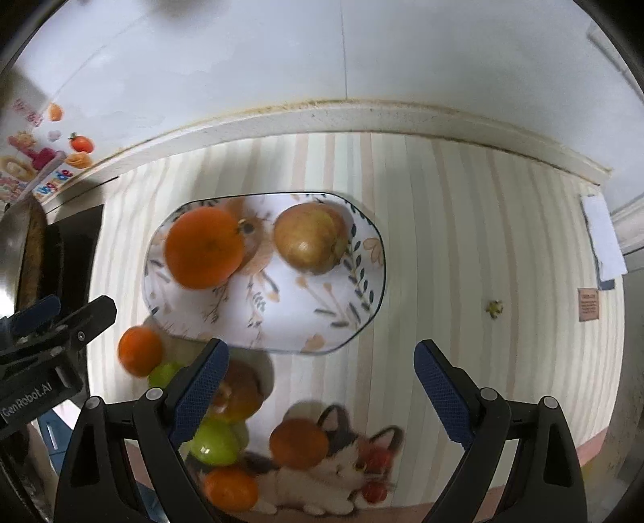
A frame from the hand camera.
What's the 3D distance the point at (x=331, y=450) to the point at (x=143, y=238)?
Options: 818 millimetres | 1797 millimetres | 372 millimetres
372 millimetres
What's the distance to the point at (x=143, y=238) from the camera position?
Options: 434 millimetres | 296 millimetres
296 millimetres
nearer the camera? the point at (x=376, y=263) or the point at (x=128, y=223)
Options: the point at (x=128, y=223) | the point at (x=376, y=263)
the point at (x=376, y=263)
I want to know how far the point at (x=331, y=450) is from the camera.
Options: 413 millimetres | 218 millimetres
218 millimetres
